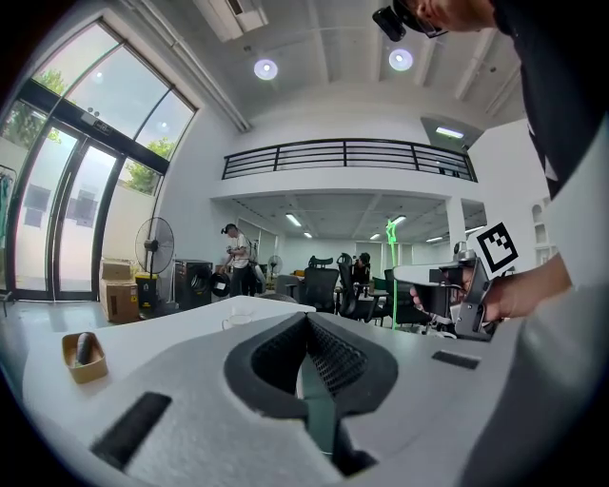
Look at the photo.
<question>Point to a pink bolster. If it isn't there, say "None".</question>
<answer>None</answer>
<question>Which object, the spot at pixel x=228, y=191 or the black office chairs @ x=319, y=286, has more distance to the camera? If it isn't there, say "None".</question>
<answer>The spot at pixel x=228, y=191.</answer>
